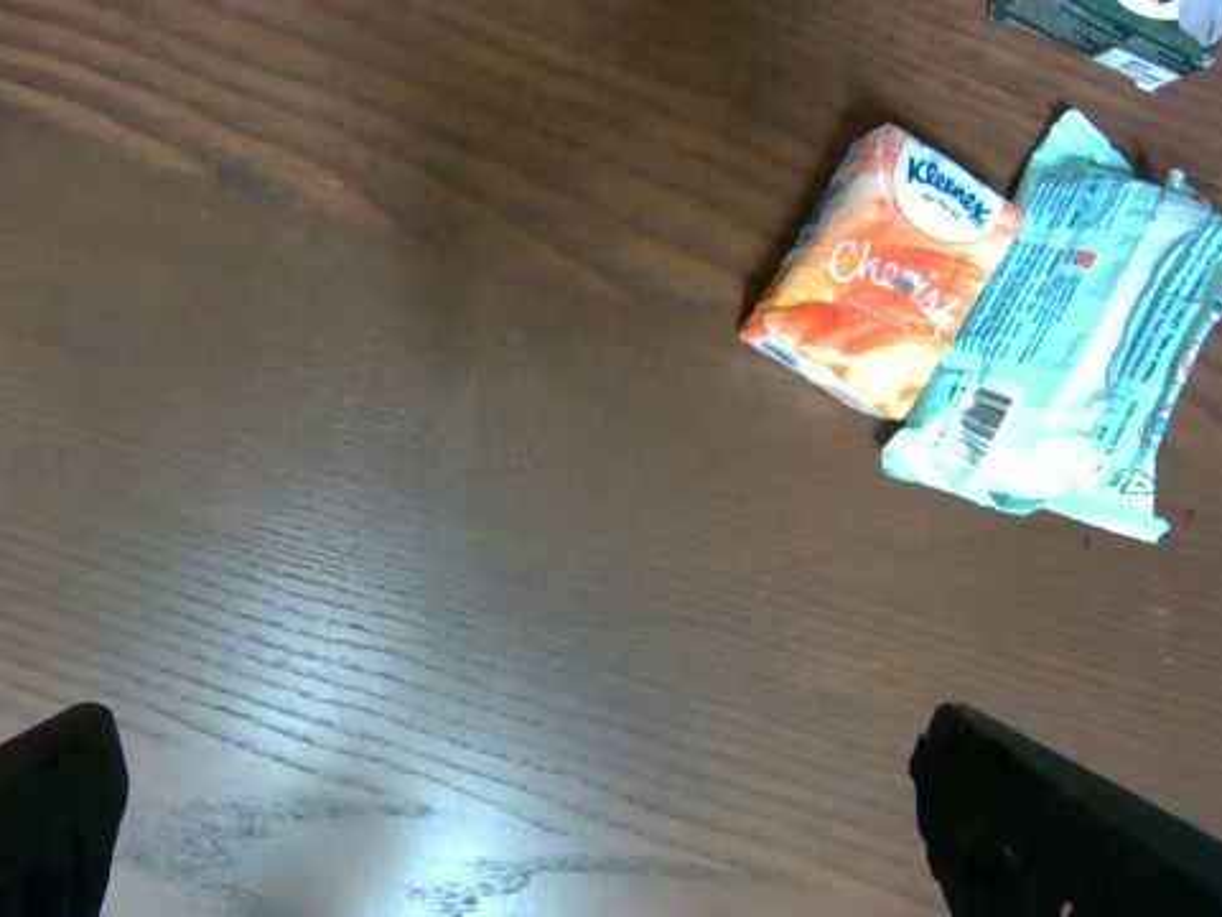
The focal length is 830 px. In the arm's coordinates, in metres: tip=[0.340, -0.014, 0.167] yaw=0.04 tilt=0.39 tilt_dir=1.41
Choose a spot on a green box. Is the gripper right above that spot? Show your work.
Green box: pixel (1154, 39)
Where the gripper would land: (463, 526)
Offset right in the picture ≈ 0.207 m
Offset up in the picture ≈ 0.152 m
Picture right, in the arm's axes = (cos(yaw), sin(yaw)) = (cos(0.04), sin(0.04)) = (0.999, 0.040)
Picture up, in the arm's axes = (-sin(yaw), cos(yaw)) = (-0.040, 0.999)
Move = offset right × picture right + offset up × picture up = 0.207 × (0.999, 0.040) + 0.152 × (-0.040, 0.999) = (0.201, 0.160) m
New position = tip + move = (0.340, -0.014) + (0.201, 0.160) = (0.541, 0.146) m
Distance to move = √(0.201² + 0.160²) = 0.257 m
Lined up (within 0.02 m)? 0.257 ≥ 0.02, so no
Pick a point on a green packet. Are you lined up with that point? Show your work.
Green packet: pixel (1029, 436)
Where the gripper would land: (463, 526)
Offset right in the picture ≈ 0.170 m
Offset up in the picture ≈ 0.031 m
Picture right, in the arm's axes = (cos(yaw), sin(yaw)) = (cos(0.04), sin(0.04)) = (0.999, 0.040)
Picture up, in the arm's axes = (-sin(yaw), cos(yaw)) = (-0.040, 0.999)
Move = offset right × picture right + offset up × picture up = 0.170 × (0.999, 0.040) + 0.031 × (-0.040, 0.999) = (0.169, 0.038) m
New position = tip + move = (0.340, -0.014) + (0.169, 0.038) = (0.509, 0.024) m
Distance to move = √(0.169² + 0.038²) = 0.173 m
Lined up (within 0.02 m)? 0.173 ≥ 0.02, so no
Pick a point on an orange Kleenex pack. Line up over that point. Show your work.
Orange Kleenex pack: pixel (905, 240)
Where the gripper would land: (463, 526)
Offset right in the picture ≈ 0.128 m
Offset up in the picture ≈ 0.089 m
Picture right, in the arm's axes = (cos(yaw), sin(yaw)) = (cos(0.04), sin(0.04)) = (0.999, 0.040)
Picture up, in the arm's axes = (-sin(yaw), cos(yaw)) = (-0.040, 0.999)
Move = offset right × picture right + offset up × picture up = 0.128 × (0.999, 0.040) + 0.089 × (-0.040, 0.999) = (0.124, 0.094) m
New position = tip + move = (0.340, -0.014) + (0.124, 0.094) = (0.464, 0.080) m
Distance to move = √(0.124² + 0.094²) = 0.156 m
Lined up before the move (within 0.02 m)? 0.156 ≥ 0.02, so no
